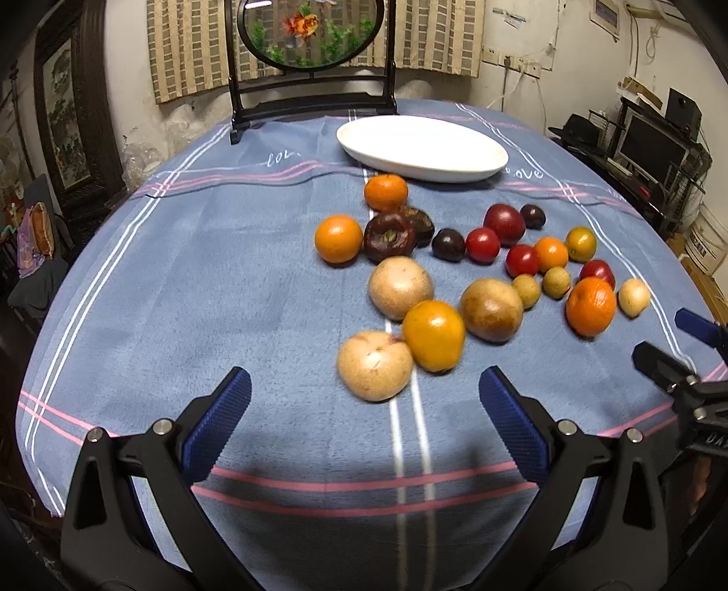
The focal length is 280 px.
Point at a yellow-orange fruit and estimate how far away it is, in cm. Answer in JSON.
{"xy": [433, 335], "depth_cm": 14.6}
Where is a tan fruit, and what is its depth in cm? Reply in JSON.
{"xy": [374, 366], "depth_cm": 13.7}
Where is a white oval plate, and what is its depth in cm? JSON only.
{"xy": [423, 146], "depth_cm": 40.5}
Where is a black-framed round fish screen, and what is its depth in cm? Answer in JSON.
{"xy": [312, 55], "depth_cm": 42.4}
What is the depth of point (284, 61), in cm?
42.2
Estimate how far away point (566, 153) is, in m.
0.479
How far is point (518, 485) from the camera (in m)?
0.099
